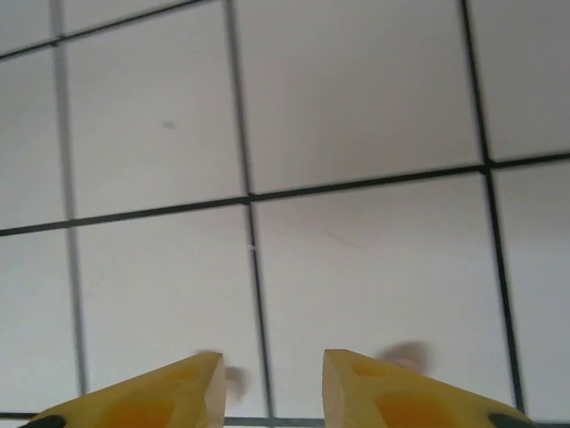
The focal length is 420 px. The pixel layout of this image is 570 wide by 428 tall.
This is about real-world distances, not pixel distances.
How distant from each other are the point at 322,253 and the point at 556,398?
10.2cm

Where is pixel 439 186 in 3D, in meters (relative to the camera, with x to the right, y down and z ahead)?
(0.063, -0.011, 0.173)

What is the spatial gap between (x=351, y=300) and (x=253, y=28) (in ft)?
0.431

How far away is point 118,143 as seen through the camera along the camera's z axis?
21.0 centimetres

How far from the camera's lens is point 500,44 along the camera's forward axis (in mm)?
170

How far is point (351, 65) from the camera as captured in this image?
0.602 ft

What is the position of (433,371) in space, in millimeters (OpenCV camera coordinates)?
(60, 63, 170)

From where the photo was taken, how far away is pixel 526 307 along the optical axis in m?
0.164

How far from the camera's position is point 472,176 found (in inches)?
6.71

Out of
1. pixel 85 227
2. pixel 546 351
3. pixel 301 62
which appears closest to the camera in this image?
pixel 546 351

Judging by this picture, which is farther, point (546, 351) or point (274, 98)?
point (274, 98)

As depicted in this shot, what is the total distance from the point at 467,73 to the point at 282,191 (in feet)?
0.293

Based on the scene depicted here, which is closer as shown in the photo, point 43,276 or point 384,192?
point 384,192

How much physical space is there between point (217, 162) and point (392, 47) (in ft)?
0.301

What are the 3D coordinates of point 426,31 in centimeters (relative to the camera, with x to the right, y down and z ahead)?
(5.9, -7.6, 17.7)

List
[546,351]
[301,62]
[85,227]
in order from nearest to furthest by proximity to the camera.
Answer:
[546,351]
[301,62]
[85,227]

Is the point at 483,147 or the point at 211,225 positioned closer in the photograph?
the point at 483,147

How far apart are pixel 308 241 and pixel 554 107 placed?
0.109 meters

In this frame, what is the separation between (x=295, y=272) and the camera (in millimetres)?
186

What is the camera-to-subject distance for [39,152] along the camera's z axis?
22.2 centimetres

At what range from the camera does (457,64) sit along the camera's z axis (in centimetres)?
17.4

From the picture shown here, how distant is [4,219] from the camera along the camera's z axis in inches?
8.89

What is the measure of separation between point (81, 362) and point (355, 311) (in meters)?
0.143
